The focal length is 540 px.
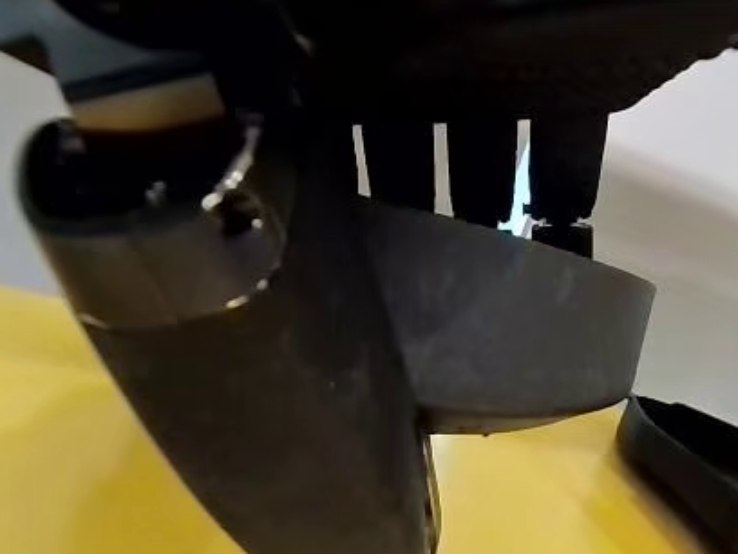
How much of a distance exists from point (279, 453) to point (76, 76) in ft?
0.15

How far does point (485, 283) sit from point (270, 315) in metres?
0.03

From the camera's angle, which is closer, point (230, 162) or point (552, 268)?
point (230, 162)

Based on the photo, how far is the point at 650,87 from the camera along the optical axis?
0.07 m

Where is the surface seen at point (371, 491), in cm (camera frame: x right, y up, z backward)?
(0.0, -3.0, -7.4)

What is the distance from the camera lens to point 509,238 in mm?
78

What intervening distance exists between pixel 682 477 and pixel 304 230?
0.772ft

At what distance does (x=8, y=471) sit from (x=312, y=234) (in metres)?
0.16

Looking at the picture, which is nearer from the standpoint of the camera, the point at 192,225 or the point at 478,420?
the point at 192,225

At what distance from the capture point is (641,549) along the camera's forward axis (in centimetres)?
19.2

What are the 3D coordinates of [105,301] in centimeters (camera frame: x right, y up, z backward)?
(-2.6, -0.3, -5.9)

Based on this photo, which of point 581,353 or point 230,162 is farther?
point 581,353

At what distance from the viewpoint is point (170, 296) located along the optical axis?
5.8 centimetres

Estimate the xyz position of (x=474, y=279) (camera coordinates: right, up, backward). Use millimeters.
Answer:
(15, 0, -77)

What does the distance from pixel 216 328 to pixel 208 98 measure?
0.078 feet

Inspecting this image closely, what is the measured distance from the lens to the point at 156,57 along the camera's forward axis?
0.06 metres

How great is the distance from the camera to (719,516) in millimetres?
198

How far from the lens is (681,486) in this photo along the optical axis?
22.1cm

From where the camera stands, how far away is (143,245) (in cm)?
5.6

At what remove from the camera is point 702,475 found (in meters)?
0.21

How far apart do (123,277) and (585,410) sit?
0.225ft
